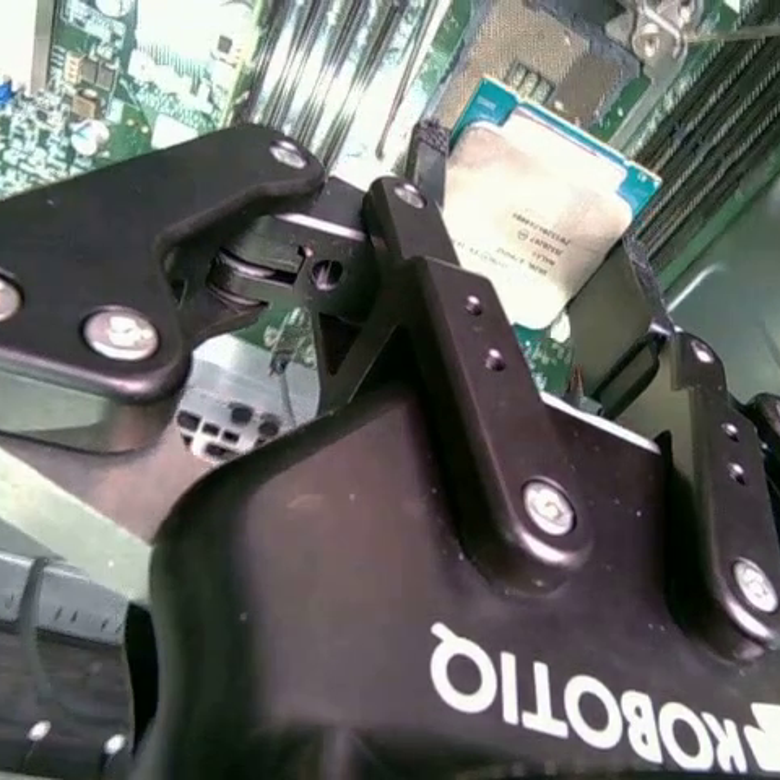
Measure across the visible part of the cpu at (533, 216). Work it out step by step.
True size: about 3.8 cm
Endpoints: (448, 162), (600, 259)
Size in the image = sqrt((600 - 448)^2 + (259 - 162)^2) = 180 px
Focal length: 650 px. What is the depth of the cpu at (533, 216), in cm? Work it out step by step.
Distance = focal length * true size / size in the image = 650 * 3.8 / 180 = 13.7 cm
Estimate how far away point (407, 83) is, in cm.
20.1
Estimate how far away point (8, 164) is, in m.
0.223
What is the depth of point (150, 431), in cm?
6.2
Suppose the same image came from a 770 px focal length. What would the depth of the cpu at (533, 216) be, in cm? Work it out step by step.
Distance = focal length * true size / size in the image = 770 * 3.8 / 180 = 16.3 cm
